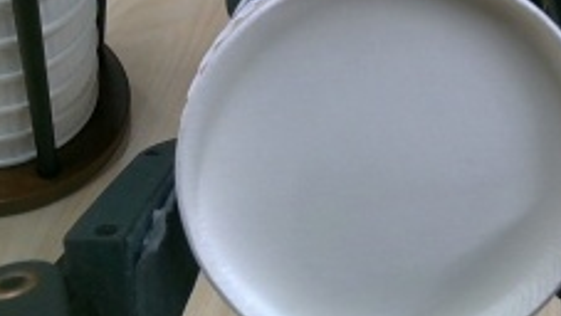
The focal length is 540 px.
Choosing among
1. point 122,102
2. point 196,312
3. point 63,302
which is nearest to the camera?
point 63,302

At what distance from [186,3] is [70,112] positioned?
0.410 ft

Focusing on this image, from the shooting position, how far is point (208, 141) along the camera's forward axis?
74mm

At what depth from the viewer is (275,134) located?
0.073m

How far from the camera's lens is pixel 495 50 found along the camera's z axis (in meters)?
0.068

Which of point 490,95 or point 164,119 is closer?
point 490,95

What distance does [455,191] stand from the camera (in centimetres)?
7.4

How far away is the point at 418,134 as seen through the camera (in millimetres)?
72

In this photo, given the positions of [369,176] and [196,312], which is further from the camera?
[196,312]

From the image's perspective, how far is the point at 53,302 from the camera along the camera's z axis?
0.210 feet

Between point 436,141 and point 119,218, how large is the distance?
0.044 metres

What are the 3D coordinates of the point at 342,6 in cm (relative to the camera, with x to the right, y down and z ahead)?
(0.8, -1.9, 6.6)

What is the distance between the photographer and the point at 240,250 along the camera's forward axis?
0.256ft

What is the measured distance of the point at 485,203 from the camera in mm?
74

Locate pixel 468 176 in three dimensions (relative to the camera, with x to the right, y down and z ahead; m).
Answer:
(0.026, 0.003, 0.074)

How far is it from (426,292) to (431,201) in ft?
0.047

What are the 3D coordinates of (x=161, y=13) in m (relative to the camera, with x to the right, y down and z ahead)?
(-0.065, -0.080, 0.297)

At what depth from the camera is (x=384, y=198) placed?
7.5 cm

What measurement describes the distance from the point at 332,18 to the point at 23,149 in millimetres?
168

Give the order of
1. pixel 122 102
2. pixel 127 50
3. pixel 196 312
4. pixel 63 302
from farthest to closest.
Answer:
pixel 127 50, pixel 122 102, pixel 196 312, pixel 63 302

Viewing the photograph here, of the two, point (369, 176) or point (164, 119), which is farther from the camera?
point (164, 119)

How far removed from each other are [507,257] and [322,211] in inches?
1.09

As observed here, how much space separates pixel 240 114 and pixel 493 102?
0.112ft
